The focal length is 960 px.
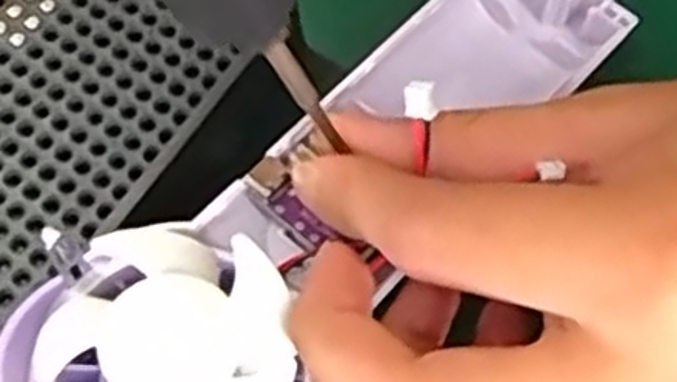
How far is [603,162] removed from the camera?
18.5 cm

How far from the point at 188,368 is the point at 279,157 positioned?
0.195 feet

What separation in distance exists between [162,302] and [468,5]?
12.3cm

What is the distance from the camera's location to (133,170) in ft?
0.768

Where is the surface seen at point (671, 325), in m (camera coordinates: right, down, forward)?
(0.053, 0.021, 0.150)

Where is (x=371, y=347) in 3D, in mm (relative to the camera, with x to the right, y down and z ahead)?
(6, 28, 171)

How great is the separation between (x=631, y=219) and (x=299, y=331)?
66 mm

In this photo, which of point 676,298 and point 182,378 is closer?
point 676,298

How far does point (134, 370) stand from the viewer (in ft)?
0.583

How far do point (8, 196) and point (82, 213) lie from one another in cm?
1.9

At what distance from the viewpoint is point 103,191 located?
0.233 meters

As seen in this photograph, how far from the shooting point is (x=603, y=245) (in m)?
0.151

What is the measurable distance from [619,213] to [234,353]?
0.075 metres

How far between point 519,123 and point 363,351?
0.191 feet

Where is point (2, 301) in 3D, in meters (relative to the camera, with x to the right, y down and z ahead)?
(-0.077, 0.025, 0.222)

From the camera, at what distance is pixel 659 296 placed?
148 mm

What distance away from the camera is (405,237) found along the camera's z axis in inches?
6.68

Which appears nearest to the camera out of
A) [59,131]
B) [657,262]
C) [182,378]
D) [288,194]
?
[657,262]

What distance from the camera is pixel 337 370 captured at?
17.1 cm

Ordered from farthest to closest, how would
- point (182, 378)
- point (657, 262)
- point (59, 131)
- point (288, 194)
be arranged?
point (59, 131) → point (288, 194) → point (182, 378) → point (657, 262)

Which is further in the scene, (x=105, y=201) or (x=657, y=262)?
(x=105, y=201)

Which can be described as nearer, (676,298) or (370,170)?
(676,298)

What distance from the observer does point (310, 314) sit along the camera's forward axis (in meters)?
0.182
